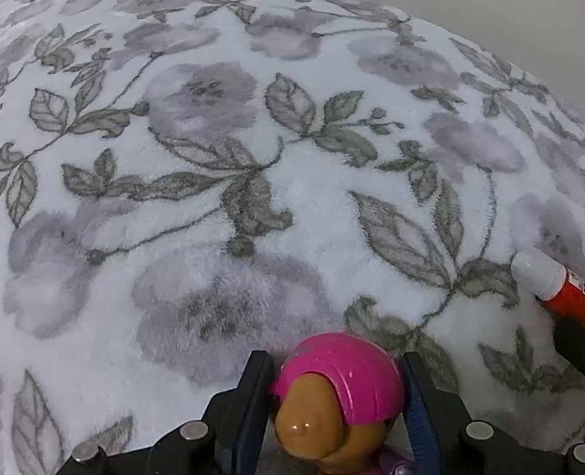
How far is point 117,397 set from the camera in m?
0.112

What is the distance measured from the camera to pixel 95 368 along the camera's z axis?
116 mm

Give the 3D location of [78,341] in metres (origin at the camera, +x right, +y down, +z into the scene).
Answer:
(-0.082, 0.037, 0.119)

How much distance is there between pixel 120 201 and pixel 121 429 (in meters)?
0.094

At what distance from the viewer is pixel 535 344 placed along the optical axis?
0.445 feet

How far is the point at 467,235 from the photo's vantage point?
16.0 centimetres

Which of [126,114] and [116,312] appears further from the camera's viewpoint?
[126,114]

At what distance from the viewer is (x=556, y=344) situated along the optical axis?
134 millimetres

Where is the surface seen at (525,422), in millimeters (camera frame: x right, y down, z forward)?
(96, 76, 118)

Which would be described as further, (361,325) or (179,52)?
(179,52)

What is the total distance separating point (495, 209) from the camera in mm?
169

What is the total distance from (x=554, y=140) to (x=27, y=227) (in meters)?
0.323

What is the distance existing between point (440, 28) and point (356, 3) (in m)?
0.074

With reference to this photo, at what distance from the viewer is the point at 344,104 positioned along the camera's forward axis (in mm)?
194

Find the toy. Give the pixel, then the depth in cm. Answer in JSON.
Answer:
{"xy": [339, 432], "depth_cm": 8.3}

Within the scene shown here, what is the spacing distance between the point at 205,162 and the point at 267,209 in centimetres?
3.8

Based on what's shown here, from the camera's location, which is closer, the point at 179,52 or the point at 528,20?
the point at 179,52

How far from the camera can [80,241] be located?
13.9 cm
